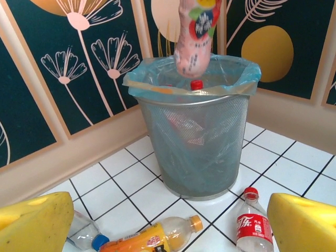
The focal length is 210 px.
nearer item, the blue-capped bottle near column 87, row 233 vs the orange bottle near column 152, row 239: the orange bottle
depth at the pink-labelled bottle near column 194, row 39: 34cm
viewer distance to the red-labelled bottle near column 248, row 223: 38cm
Euclidean the orange bottle near column 152, row 239–pixel column 286, row 170: 39cm
pixel column 107, row 134 distance from viewpoint: 72cm
the pink-labelled bottle near column 194, row 39–the blue-capped bottle near column 87, row 233 distance: 46cm
